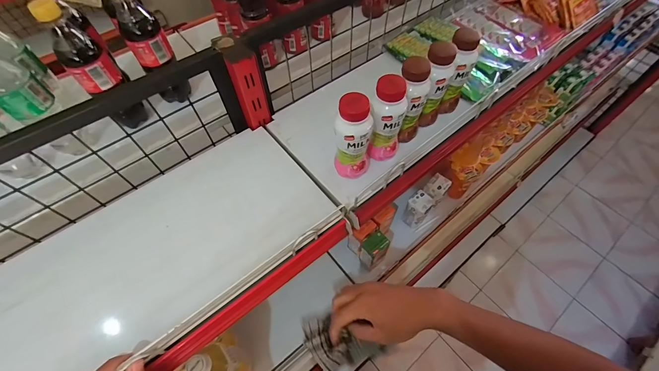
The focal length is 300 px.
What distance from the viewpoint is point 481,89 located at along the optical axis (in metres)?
0.564

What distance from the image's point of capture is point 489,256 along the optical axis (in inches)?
57.46

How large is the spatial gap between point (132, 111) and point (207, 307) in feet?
1.275

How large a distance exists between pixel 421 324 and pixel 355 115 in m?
0.263

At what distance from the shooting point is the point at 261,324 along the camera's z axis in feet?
2.097

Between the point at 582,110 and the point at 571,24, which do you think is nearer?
the point at 571,24

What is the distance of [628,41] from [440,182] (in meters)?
0.834

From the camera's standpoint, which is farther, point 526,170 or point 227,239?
point 526,170

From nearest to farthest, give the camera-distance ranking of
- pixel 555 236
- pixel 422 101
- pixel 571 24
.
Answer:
pixel 422 101, pixel 571 24, pixel 555 236

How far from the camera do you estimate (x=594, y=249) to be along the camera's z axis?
1454 mm

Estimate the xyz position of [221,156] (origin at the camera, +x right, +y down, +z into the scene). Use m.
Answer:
(-0.185, -0.049, 0.516)

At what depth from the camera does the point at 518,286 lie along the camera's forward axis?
4.551ft

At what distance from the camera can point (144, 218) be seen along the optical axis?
18.29 inches

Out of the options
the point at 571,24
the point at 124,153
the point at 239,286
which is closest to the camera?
the point at 239,286

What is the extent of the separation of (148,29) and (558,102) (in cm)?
97.9

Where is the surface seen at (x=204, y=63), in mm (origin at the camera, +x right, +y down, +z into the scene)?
(-182, -178, 439)

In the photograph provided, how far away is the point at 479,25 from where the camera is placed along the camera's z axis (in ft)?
2.204

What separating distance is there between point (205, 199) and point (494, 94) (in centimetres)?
52.5

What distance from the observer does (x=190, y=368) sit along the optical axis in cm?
43.2

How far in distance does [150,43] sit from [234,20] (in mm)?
203

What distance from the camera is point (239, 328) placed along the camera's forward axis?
2.029 feet

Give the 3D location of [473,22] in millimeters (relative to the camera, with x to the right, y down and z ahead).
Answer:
(325, -369, 681)

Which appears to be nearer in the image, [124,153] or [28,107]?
[28,107]
